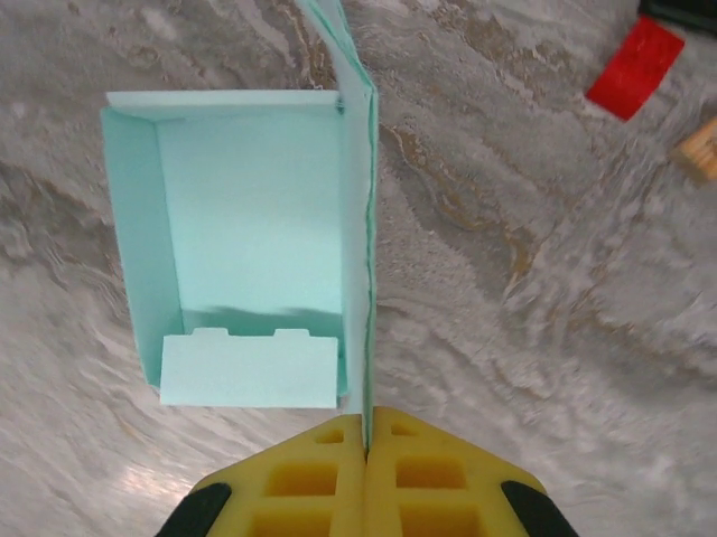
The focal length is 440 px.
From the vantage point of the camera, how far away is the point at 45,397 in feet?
0.91

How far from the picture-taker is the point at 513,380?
270mm

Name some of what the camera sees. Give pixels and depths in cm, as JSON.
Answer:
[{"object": "paper box", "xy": [248, 225], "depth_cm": 24.7}, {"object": "red block", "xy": [635, 68], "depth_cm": 26.8}]

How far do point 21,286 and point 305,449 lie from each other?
303 mm

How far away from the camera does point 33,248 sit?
290mm

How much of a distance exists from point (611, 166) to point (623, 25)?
99mm

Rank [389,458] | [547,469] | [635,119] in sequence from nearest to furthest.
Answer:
[389,458], [547,469], [635,119]

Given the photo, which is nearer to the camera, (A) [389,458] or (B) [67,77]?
(A) [389,458]

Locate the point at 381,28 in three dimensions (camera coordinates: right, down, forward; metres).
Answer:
(0.015, -0.165, 0.298)

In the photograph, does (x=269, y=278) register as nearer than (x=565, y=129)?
Yes

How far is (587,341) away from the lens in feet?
0.89

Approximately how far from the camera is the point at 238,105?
19.9cm

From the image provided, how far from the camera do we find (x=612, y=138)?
0.932 feet

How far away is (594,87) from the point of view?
280 mm

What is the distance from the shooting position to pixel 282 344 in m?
0.24

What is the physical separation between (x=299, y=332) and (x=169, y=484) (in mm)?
132

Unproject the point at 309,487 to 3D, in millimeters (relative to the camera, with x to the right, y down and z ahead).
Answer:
(-8, 36, 73)
